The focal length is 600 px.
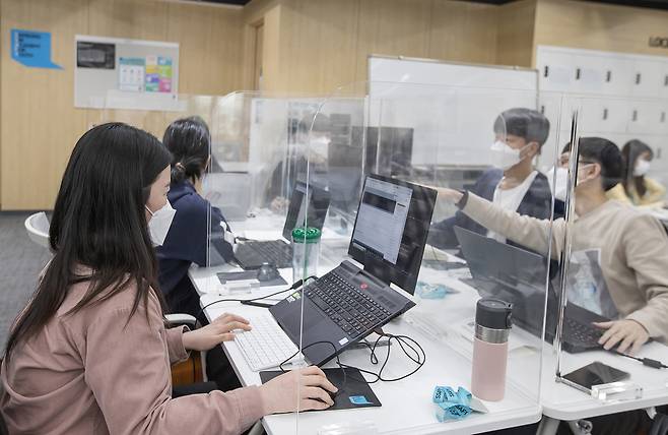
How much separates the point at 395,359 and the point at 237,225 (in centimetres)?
133

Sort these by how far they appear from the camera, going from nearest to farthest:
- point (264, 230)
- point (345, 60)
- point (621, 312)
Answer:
1. point (621, 312)
2. point (264, 230)
3. point (345, 60)

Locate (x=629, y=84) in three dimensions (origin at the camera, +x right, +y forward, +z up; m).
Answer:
(3.08, 6.26, 1.38)

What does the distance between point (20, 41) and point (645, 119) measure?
642 centimetres

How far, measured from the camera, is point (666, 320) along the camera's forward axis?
170cm

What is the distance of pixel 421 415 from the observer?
1229 mm

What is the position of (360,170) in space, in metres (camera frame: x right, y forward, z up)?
(0.12, 2.69, 0.21)

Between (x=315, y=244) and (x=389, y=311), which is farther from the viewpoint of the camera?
(x=315, y=244)

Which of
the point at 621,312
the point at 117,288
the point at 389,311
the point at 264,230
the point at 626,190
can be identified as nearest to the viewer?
the point at 117,288

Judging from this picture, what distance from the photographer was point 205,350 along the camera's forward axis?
163 cm

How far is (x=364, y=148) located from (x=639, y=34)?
4888 millimetres

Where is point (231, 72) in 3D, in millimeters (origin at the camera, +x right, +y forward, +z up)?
(-1211, 7145, 1717)

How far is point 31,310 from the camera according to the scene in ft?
3.70

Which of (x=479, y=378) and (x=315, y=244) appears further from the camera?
(x=315, y=244)

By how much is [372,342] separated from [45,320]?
801mm

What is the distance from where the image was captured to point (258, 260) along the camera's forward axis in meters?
2.38

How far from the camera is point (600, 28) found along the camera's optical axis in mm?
6184

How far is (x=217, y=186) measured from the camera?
103 inches

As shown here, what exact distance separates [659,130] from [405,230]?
4.73 m

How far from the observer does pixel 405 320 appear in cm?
180

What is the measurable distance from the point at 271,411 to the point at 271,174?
2.14 meters

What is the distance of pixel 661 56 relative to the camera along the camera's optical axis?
6.37m

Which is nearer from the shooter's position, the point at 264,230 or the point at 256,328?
the point at 256,328
